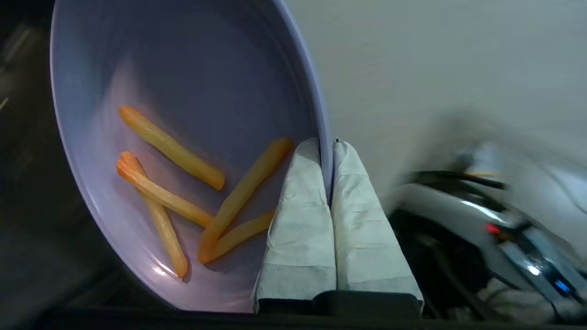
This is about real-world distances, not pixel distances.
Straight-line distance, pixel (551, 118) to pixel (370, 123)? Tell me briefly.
Between pixel (551, 118) and pixel (370, 123), the distance is 0.136 meters.
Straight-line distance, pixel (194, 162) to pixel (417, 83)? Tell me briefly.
Between pixel (194, 162) and pixel (417, 83), the distance is 0.189 meters.
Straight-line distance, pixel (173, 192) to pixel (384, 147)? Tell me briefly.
Between pixel (173, 192) and pixel (384, 147), the distance is 0.181 meters.
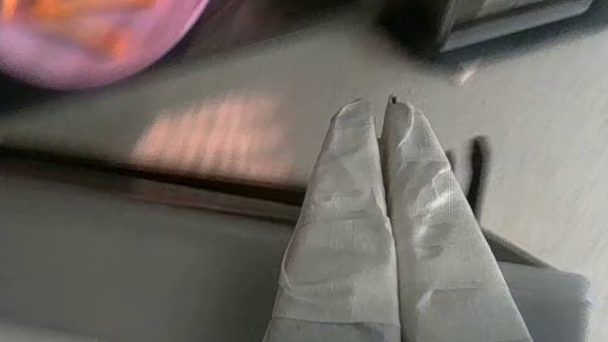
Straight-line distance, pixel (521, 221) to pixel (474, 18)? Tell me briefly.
Between pixel (521, 221) and pixel (474, 18), the distance is 0.154 meters.
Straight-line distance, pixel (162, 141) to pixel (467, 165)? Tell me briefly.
Between pixel (162, 141) and pixel (467, 165), the distance is 0.238 meters.
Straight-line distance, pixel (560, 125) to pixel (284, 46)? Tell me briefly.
Between pixel (560, 125) and pixel (284, 46), the distance is 0.216 meters.
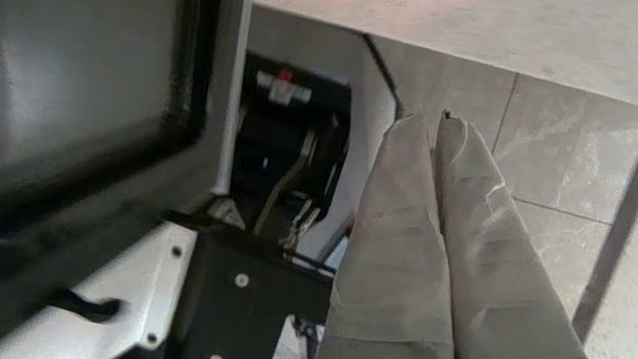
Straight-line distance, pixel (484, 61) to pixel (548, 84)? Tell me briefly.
Between pixel (484, 61) and pixel (548, 84), the distance is 0.050 meters.
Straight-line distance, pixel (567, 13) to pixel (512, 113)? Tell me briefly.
Between pixel (567, 13) and pixel (512, 113), the distance is 0.082 meters.
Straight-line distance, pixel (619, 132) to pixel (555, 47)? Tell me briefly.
Between pixel (619, 132) and pixel (555, 47), the distance is 0.083 meters.
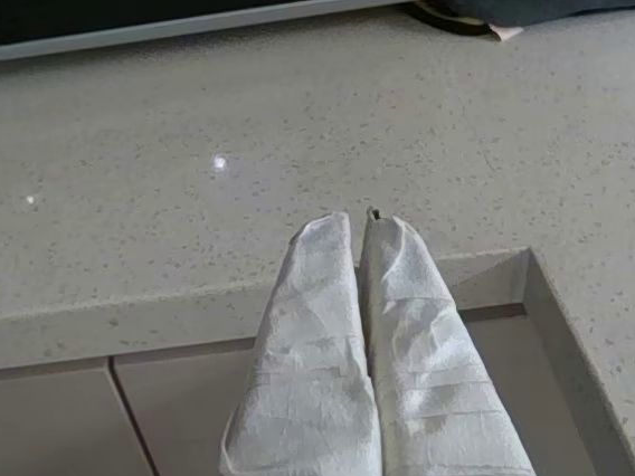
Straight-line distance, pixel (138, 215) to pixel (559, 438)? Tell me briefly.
Between pixel (138, 215) and pixel (559, 438), the distance is 0.247 meters.
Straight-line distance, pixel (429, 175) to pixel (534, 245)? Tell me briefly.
Between pixel (429, 175) and pixel (534, 245), the distance is 0.073 meters.
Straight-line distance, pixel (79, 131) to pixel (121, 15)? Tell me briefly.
Between pixel (79, 131) and pixel (121, 15), the distance is 0.084 meters.
